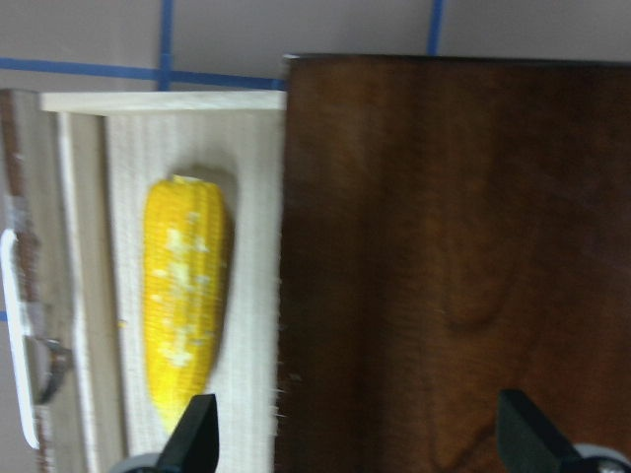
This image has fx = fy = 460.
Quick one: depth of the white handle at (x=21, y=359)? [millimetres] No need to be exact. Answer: Approx. 275 millimeters.
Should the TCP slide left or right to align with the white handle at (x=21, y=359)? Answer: Left.
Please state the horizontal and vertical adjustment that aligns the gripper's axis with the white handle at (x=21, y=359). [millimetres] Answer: Left 193 millimeters and down 28 millimeters.
